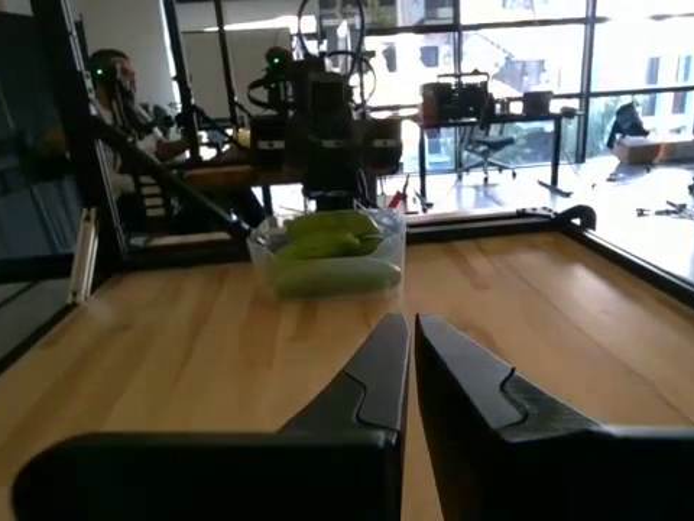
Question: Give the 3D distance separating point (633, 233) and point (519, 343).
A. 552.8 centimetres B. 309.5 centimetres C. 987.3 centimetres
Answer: B

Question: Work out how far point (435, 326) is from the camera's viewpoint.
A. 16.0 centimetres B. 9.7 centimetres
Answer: B

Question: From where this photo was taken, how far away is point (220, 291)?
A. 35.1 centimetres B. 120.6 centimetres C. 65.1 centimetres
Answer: C

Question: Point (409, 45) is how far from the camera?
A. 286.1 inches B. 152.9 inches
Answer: B

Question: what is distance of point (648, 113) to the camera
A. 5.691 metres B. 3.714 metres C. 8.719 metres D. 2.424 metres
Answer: B

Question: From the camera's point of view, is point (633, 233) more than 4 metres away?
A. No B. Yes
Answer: A

